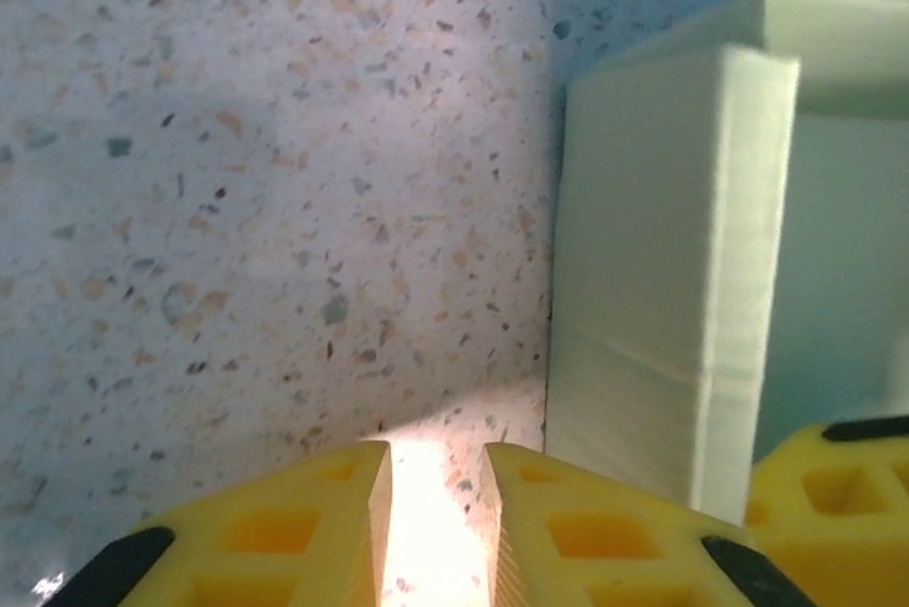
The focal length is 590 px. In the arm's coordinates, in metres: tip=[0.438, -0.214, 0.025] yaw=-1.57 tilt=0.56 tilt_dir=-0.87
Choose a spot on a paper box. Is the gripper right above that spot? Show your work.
Paper box: at (734, 213)
Spot straight below the gripper: (411, 443)
Offset right in the picture ≈ 0.026 m
Offset up in the picture ≈ 0.042 m
Picture right, in the arm's axes = (cos(yaw), sin(yaw)) = (cos(-1.57), sin(-1.57)) = (0.001, -1.000)
Picture up, in the arm's axes = (-sin(yaw), cos(yaw)) = (1.000, 0.001)
Move = offset right · picture right + offset up · picture up = 0.026 · (0.001, -1.000) + 0.042 · (1.000, 0.001) = (0.042, -0.026) m
Target = tip + move = (0.438, -0.214) + (0.042, -0.026) = (0.480, -0.240) m
Length of the move = √(0.042² + (-0.026)²) = 0.049 m
Lined up (within 0.02 m)? 0.049 ≥ 0.02, so no
